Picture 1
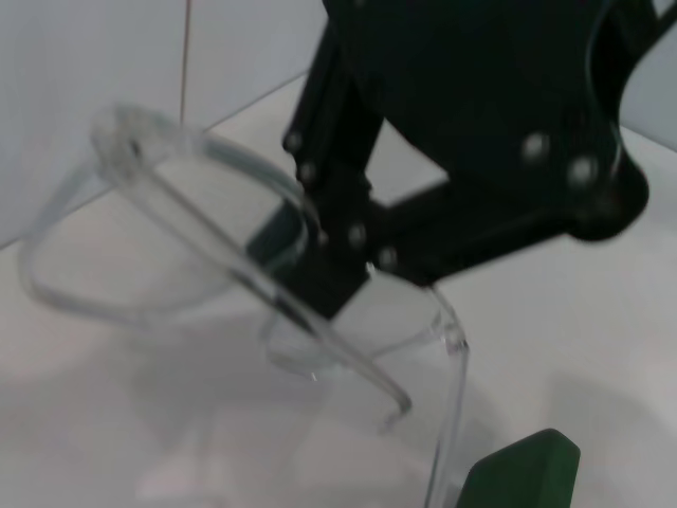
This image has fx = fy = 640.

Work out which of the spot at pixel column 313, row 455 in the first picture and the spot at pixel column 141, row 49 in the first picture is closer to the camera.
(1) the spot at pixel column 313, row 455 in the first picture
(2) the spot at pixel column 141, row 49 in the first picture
(1)
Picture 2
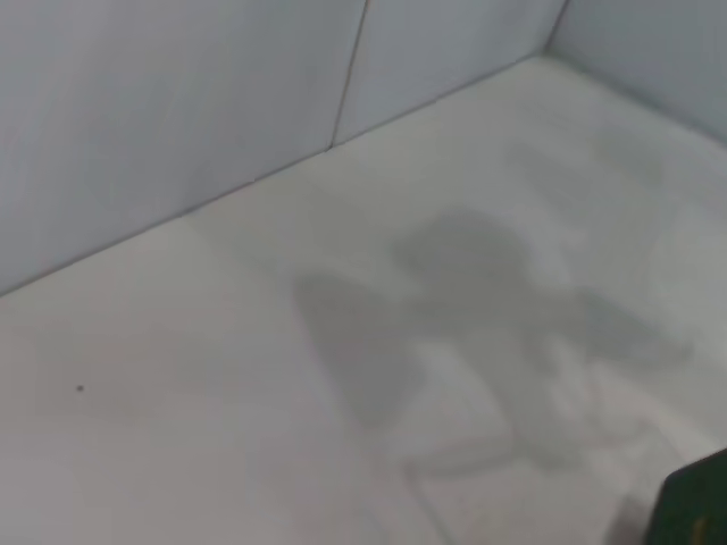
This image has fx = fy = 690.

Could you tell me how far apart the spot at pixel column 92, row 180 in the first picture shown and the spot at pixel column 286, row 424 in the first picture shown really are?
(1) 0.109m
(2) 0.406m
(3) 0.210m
(3)
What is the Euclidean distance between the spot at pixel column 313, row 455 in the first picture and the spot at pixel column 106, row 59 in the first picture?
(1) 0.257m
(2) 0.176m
(1)
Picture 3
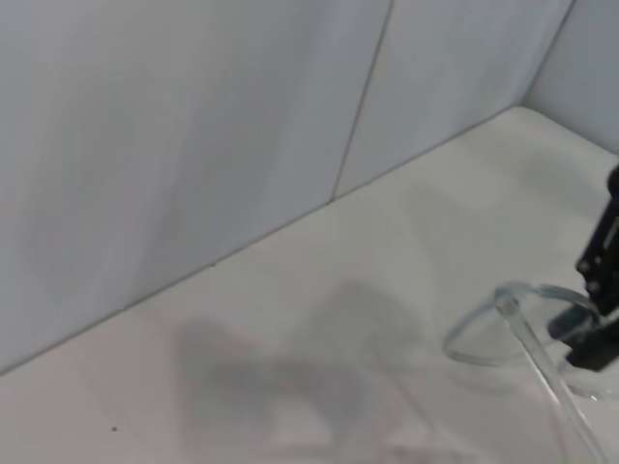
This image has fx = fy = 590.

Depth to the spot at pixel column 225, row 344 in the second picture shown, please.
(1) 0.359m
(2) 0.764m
(1)
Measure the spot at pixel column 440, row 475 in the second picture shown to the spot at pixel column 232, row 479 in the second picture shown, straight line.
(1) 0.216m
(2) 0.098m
(2)
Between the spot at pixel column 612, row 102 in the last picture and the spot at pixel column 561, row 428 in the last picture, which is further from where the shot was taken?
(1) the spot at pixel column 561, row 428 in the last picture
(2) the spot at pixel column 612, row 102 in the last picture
(2)
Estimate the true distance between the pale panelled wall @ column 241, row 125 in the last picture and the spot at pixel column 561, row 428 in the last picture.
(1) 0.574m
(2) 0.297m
(2)
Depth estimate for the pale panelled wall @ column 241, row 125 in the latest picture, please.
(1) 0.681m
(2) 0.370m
(2)
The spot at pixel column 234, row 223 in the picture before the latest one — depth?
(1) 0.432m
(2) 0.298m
(1)
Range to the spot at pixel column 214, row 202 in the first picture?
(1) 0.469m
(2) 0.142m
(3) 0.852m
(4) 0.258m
(1)
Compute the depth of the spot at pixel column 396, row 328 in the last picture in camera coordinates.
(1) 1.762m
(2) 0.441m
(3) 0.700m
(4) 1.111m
(2)
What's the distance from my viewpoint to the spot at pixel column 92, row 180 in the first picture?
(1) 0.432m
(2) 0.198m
(1)
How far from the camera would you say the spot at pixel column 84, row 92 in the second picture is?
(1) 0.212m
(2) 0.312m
(2)
